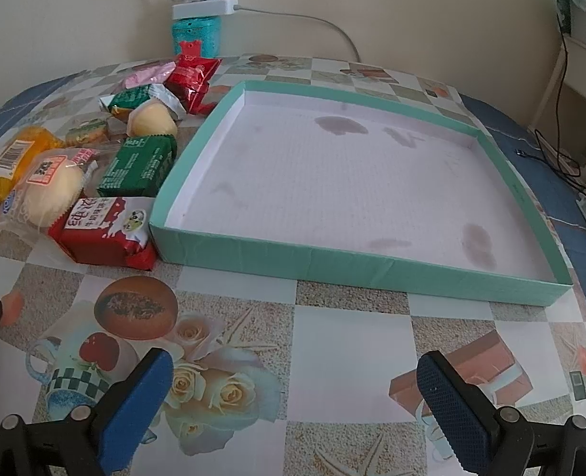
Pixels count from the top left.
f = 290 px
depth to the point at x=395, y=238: 7.6 in.
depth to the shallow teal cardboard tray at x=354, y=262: 6.0 in.
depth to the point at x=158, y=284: 6.1 in.
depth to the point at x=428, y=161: 10.6 in.
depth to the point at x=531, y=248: 8.1 in.
